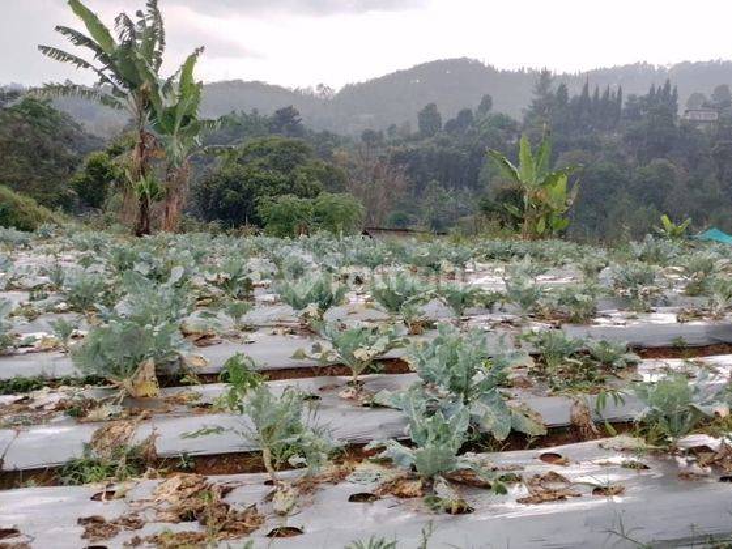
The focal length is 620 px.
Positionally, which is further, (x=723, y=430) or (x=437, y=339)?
(x=437, y=339)

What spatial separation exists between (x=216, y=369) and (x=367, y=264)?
311 centimetres

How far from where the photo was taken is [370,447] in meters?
1.91

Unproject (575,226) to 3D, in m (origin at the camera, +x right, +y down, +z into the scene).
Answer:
(16.64, -3.78, 48.52)

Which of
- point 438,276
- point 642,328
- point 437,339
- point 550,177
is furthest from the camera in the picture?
point 550,177

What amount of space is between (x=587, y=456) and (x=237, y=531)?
1089 millimetres

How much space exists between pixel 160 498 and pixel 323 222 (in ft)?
78.0

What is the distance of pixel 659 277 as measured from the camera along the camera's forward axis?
18.1ft

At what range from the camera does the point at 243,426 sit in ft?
7.04

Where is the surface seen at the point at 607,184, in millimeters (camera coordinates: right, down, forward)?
(20291, -7537, 51313)

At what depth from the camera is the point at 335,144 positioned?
2605 inches

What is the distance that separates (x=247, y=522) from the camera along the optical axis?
5.14ft

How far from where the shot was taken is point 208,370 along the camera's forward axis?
2809 millimetres

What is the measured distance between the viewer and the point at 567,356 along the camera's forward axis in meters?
2.84

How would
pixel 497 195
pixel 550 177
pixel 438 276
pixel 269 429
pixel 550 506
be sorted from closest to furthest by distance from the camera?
pixel 550 506, pixel 269 429, pixel 438 276, pixel 550 177, pixel 497 195

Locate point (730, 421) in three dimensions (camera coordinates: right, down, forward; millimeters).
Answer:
(1359, 550, 2248)

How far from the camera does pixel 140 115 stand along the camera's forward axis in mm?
13880

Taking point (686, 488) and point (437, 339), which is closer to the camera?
point (686, 488)

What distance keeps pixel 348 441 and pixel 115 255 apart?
3.55 metres

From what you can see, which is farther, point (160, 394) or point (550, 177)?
point (550, 177)

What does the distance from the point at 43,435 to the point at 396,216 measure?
149 feet

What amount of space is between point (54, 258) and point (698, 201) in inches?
2052

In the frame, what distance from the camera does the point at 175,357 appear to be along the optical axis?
105 inches
